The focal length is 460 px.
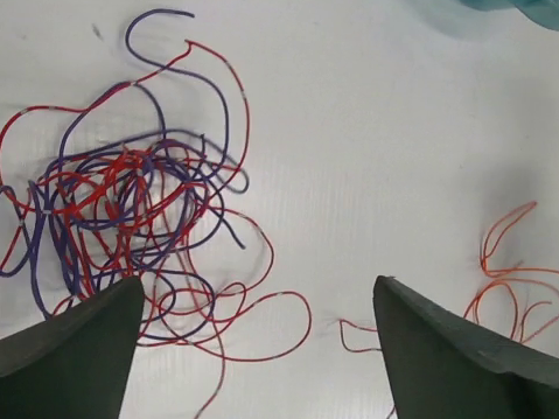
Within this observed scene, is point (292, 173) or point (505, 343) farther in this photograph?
point (292, 173)

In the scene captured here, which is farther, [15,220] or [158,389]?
[158,389]

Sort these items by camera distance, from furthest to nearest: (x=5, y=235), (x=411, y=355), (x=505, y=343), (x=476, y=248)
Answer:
(x=476, y=248), (x=5, y=235), (x=411, y=355), (x=505, y=343)

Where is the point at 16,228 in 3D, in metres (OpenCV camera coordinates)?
(-0.123, 0.009, 0.209)

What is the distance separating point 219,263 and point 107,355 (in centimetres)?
15.5

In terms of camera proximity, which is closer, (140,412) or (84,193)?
(84,193)

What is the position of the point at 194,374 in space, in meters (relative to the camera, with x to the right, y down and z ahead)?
(-0.051, 0.098, 0.265)

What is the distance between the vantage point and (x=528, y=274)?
0.455 metres

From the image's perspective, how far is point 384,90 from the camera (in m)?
0.329

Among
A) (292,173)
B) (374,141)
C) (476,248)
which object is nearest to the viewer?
(292,173)

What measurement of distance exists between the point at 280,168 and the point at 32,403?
222mm

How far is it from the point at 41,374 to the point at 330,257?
9.72 inches

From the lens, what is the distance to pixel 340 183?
31.4cm

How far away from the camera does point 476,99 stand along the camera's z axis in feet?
1.269

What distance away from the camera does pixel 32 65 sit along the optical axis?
8.21 inches

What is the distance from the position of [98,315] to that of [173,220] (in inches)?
5.65

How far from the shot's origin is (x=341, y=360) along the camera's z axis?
32.8 centimetres

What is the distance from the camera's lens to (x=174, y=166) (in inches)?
9.73

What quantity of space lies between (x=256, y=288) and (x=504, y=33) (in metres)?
0.308

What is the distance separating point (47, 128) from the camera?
0.701 feet

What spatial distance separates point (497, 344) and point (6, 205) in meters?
0.208

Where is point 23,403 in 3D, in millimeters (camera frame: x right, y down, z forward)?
(-44, 33, 74)

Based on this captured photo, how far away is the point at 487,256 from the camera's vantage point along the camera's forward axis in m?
0.414
